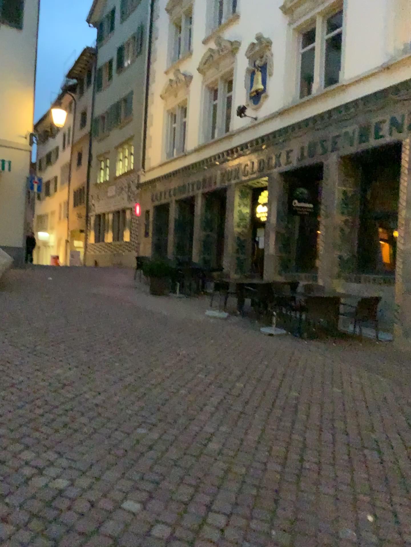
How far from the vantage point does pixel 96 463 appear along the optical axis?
2643 millimetres

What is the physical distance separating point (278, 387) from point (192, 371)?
0.91 metres

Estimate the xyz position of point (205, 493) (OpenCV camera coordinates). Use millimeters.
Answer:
(5, 1249, 2492)

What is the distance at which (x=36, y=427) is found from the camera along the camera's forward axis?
3.01 meters

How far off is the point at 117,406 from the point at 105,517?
141 centimetres

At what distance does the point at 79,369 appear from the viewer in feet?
14.1

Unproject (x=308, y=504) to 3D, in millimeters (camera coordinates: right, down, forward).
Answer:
(576, 1318, 2512)

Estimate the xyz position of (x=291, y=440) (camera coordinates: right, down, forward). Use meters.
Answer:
(0.64, 1.28, 3.35)

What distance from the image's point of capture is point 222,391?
4.32 meters

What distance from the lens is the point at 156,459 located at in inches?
110

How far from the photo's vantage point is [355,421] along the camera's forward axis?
154 inches

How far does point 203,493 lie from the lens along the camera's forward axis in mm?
2490

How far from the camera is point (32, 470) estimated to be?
2488 millimetres

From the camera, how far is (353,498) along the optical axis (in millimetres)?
2623
